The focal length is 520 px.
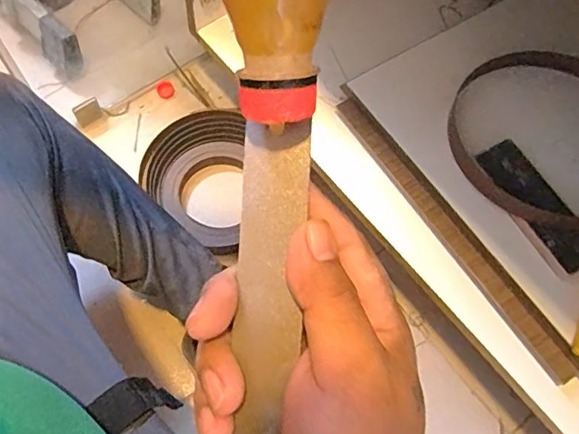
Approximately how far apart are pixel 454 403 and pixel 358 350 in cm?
65.8

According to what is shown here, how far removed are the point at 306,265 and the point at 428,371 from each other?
0.64 m

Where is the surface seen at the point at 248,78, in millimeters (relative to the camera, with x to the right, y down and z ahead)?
(-15, -51, 191)

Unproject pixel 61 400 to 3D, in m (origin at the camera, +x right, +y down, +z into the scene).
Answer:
(-0.160, 0.128, 0.355)

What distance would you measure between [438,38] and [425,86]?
0.08 m

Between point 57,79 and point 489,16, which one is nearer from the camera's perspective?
point 489,16

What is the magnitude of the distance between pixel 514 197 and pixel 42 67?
33.40 inches

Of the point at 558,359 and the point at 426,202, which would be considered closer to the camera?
the point at 558,359

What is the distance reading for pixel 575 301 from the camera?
2.003ft

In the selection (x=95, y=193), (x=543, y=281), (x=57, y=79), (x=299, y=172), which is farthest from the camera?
(x=57, y=79)

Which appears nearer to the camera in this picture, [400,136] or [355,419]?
[355,419]

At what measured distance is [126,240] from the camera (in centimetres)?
59.9

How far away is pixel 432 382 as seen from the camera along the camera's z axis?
77.7 cm

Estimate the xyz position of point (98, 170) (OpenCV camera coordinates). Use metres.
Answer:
(-0.221, -0.054, 0.584)

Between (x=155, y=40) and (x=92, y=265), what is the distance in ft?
1.54

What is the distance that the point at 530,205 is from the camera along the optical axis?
64.0 centimetres

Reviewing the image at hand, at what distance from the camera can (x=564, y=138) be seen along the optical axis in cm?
70.4

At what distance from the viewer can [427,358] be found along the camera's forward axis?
782mm

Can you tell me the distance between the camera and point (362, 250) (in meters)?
0.22

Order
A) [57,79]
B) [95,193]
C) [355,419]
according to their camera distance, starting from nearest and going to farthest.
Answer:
[355,419] → [95,193] → [57,79]

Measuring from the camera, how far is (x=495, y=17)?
775 mm

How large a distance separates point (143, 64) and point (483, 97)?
618 mm

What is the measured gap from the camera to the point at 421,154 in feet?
2.32
